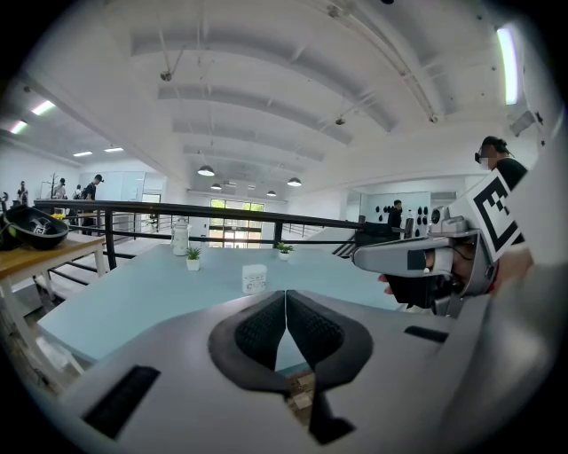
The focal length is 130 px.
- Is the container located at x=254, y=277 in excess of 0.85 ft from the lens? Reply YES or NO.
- YES
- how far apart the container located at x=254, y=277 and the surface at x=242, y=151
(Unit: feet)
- The actual distance between the container located at x=254, y=277 and the surface at x=242, y=151 is close to 17.9 ft.
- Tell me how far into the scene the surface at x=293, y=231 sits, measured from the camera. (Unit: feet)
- Relative to the camera, the surface at x=293, y=231 sits at a depth of 22.3 ft.
